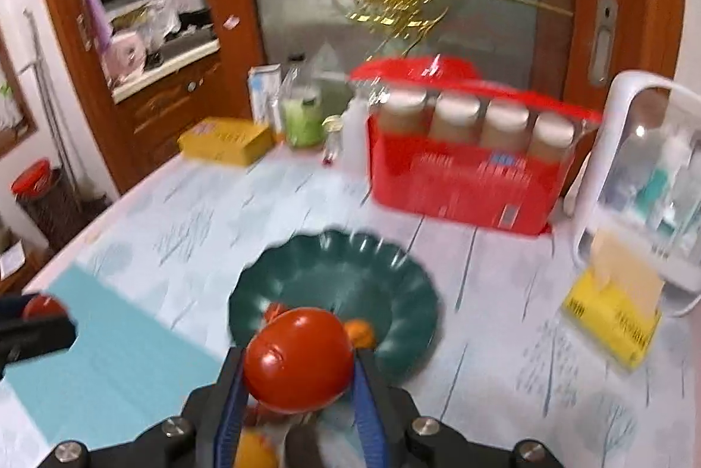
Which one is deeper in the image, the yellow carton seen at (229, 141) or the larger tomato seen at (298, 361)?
The yellow carton, by depth.

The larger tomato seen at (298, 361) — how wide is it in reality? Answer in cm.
About 3.5 cm.

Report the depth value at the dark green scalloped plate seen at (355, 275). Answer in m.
Close to 0.459 m.

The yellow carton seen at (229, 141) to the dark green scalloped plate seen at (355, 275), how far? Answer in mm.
Best guess: 384 mm.

